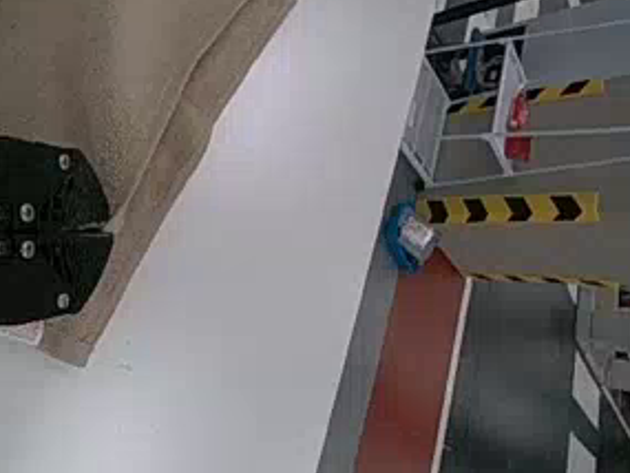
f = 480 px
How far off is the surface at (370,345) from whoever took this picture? about 220 cm
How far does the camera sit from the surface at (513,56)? about 228 cm
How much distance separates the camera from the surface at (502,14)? about 316 cm
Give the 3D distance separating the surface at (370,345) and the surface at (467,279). about 122 cm
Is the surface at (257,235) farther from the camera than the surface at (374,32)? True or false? false
